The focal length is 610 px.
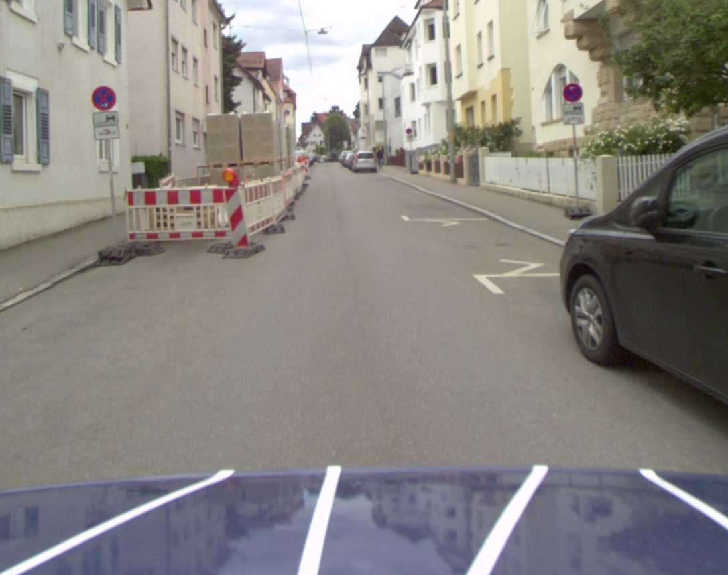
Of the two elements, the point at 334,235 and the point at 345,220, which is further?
the point at 345,220

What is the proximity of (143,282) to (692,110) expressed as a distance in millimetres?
8164

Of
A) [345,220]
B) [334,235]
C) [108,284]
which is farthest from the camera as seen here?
[345,220]

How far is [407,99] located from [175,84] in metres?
31.3

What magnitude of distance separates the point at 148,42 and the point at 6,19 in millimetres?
11214

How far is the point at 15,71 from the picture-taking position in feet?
34.1

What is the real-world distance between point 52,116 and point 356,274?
7.94 metres

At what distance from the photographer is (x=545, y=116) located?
69.6 ft

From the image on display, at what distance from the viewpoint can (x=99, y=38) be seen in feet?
46.5

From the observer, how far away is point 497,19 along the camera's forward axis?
84.7 ft

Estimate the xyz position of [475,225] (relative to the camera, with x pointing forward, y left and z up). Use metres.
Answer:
(14.04, -2.51, 1.45)

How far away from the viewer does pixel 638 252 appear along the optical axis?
382 centimetres

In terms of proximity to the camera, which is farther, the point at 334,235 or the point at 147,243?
the point at 334,235

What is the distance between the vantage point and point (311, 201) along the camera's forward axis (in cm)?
2082

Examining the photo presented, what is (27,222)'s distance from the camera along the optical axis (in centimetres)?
1097

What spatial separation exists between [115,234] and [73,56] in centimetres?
415

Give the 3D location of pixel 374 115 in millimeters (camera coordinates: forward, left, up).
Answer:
(73254, -1166, 21224)

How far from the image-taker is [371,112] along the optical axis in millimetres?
76170

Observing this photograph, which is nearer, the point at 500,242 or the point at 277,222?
the point at 500,242

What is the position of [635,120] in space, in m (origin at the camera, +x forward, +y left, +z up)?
(15.04, -6.73, 4.16)

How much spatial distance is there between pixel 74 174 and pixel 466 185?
16194mm

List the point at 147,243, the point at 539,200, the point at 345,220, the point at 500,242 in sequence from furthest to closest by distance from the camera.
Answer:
the point at 539,200
the point at 345,220
the point at 500,242
the point at 147,243

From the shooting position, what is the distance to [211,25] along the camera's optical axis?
94.1 feet
